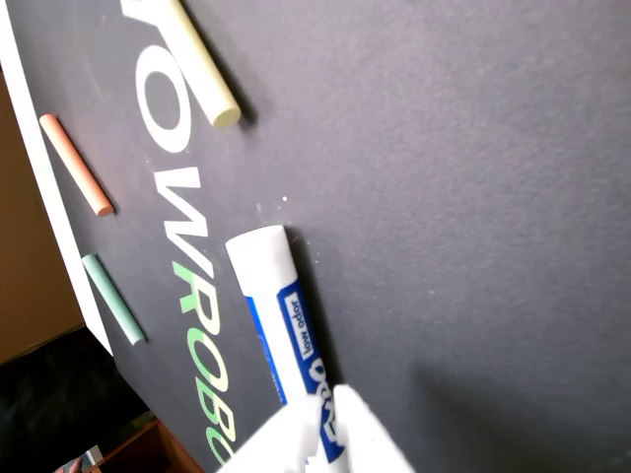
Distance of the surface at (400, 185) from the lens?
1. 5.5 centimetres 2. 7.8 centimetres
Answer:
2. 7.8 centimetres
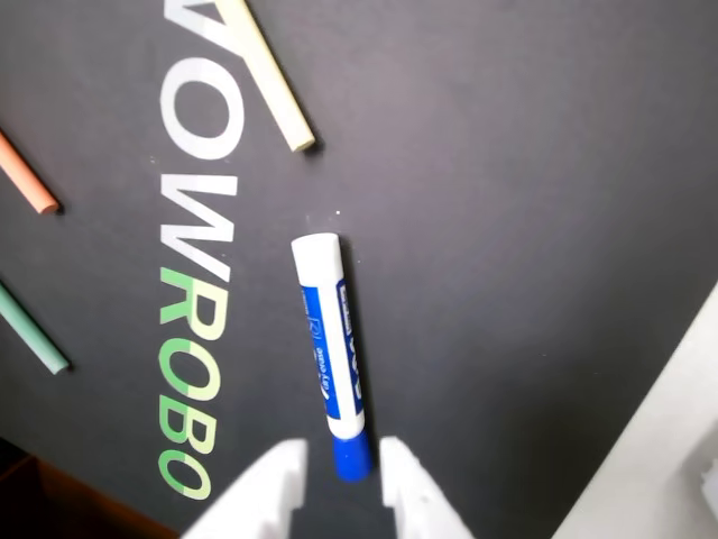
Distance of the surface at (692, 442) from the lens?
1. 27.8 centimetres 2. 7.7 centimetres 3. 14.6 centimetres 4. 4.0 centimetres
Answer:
3. 14.6 centimetres
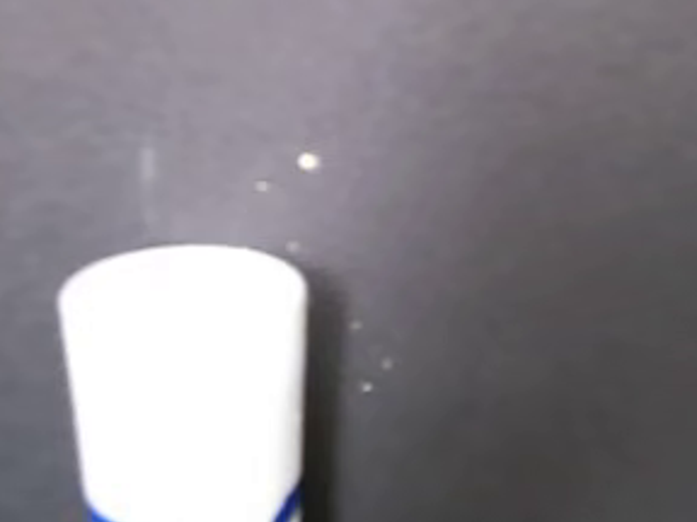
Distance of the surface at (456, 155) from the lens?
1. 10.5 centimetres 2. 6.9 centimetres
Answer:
2. 6.9 centimetres
